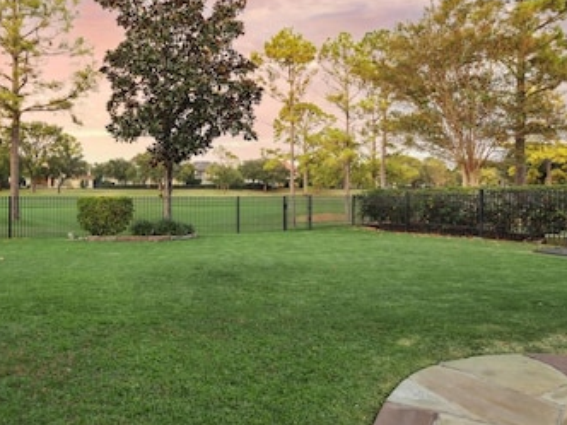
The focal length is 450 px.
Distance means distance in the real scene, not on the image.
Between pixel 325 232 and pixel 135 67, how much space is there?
7411 mm

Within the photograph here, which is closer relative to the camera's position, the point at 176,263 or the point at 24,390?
the point at 24,390

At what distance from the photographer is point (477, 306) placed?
534 centimetres

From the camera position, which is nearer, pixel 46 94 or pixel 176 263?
pixel 176 263

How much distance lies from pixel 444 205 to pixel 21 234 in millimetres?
12433

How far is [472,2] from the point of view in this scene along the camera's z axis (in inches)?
668

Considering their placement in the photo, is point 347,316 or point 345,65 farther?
point 345,65

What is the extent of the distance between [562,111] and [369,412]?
1799 cm

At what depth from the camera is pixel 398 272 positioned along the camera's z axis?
7.28 metres

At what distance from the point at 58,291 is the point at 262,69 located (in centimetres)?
1591

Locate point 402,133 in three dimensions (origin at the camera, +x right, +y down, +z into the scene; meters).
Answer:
(4.80, -3.41, 20.48)

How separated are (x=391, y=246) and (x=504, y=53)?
9.45m

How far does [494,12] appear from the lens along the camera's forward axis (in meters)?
16.2

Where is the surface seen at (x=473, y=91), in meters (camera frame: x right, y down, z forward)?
(6.16, -4.13, 16.55)

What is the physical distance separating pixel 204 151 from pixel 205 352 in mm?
9164

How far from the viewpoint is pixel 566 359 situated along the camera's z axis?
385 centimetres

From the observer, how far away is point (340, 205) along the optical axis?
19276mm

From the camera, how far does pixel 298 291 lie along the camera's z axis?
5720 millimetres

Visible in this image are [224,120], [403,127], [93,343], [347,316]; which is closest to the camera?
[93,343]

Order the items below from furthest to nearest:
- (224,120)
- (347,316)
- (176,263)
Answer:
(224,120) > (176,263) > (347,316)

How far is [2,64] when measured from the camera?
1508 centimetres

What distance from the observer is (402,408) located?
9.28 feet

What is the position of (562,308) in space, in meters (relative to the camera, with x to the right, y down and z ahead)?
(2.82, 0.98, 5.45)
